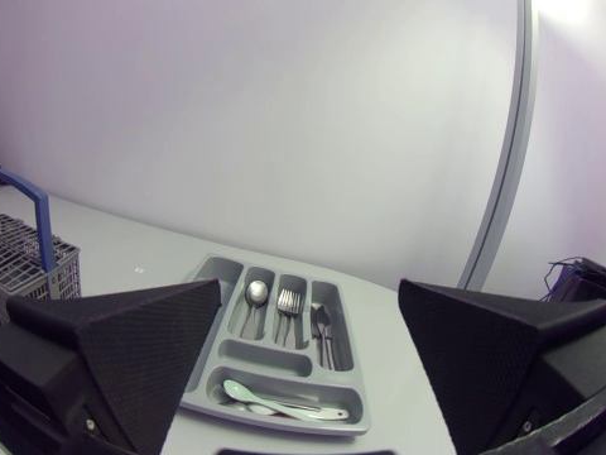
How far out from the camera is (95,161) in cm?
70.1

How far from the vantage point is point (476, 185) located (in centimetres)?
82.6

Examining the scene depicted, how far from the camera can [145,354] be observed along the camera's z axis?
0.06 m

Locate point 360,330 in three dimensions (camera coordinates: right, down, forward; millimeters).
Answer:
(113, 207, 541)

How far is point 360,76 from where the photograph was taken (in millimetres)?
705

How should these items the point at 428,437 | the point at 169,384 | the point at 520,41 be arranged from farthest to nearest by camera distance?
the point at 520,41, the point at 428,437, the point at 169,384

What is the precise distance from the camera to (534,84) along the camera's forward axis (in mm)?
482

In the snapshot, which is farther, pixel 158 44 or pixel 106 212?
pixel 106 212

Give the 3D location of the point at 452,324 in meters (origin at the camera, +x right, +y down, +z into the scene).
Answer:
(0.040, 0.026, 0.066)

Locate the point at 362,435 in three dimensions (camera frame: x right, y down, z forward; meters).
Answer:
(0.072, 0.264, 0.288)

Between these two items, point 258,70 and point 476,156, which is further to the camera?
point 476,156

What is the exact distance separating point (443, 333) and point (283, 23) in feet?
2.71

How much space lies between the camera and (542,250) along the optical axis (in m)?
0.90

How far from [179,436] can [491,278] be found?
3.594 ft

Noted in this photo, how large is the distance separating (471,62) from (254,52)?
27.08 inches

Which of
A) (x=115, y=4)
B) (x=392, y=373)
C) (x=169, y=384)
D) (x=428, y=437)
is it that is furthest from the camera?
(x=115, y=4)

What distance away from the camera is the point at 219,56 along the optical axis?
657 mm

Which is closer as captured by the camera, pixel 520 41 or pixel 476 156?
pixel 520 41

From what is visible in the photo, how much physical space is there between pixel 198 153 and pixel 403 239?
65.4cm

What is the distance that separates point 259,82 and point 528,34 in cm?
77.1

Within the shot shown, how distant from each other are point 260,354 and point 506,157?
70.0cm

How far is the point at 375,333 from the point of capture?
54.0 centimetres

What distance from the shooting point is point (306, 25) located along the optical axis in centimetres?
65.0
